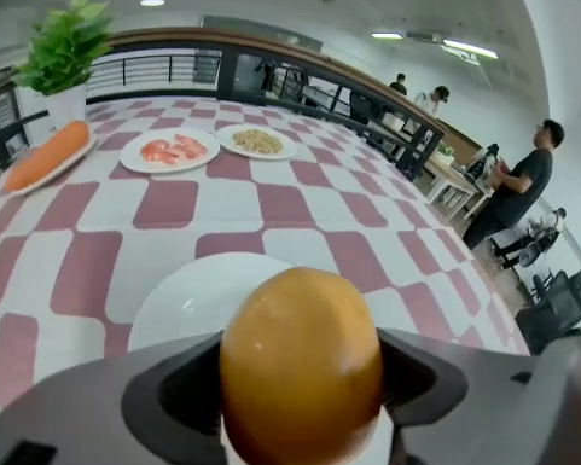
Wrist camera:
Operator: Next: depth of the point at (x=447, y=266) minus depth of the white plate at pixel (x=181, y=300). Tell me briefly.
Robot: Around 12.8 cm deeper.
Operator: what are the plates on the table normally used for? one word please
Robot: serving
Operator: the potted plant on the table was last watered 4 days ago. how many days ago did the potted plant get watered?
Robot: the potted plant was last watered 4 days ago.
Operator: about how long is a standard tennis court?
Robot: about 24 metres
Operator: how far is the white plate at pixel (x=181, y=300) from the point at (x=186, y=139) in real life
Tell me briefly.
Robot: ~28.8 cm
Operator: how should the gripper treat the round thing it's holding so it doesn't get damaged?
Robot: grip gently, don't squeeze hard
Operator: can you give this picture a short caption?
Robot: a gripper holds a round orange item over a checkered table with plates of food.
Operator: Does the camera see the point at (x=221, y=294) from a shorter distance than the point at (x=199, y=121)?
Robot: yes
